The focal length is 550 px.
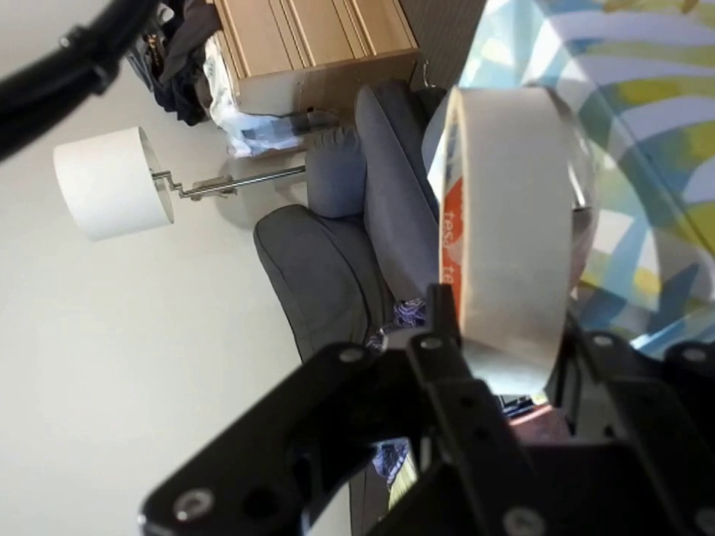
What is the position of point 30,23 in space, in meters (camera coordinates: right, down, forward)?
(-1.349, -1.014, 2.362)

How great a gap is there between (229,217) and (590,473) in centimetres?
238.2

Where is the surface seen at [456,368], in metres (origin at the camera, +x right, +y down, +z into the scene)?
(0.022, 0.022, 0.118)

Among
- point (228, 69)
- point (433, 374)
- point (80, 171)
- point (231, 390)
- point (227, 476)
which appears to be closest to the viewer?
point (227, 476)

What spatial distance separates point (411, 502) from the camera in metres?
0.08

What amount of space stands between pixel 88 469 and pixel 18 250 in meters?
0.91

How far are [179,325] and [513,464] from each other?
230.8 cm

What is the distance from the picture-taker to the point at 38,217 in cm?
230.4

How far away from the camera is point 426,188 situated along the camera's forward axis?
4.718ft

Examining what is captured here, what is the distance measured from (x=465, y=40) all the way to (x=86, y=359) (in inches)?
72.15

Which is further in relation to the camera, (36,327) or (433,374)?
(36,327)

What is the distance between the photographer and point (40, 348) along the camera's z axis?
2196 mm

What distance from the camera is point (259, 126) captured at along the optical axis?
2.22 metres

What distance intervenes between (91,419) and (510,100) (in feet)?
7.69

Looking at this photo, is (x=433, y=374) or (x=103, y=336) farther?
(x=103, y=336)

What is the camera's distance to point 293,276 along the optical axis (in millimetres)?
2006

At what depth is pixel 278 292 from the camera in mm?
2043

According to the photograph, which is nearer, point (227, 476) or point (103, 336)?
point (227, 476)

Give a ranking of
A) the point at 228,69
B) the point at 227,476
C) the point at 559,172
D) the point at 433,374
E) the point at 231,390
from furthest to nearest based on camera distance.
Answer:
the point at 231,390 > the point at 228,69 > the point at 559,172 > the point at 433,374 > the point at 227,476

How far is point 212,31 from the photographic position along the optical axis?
2.11 meters

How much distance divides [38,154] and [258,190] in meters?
0.90

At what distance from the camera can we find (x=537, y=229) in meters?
0.14

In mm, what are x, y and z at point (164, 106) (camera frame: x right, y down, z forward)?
(-838, -707, 2446)
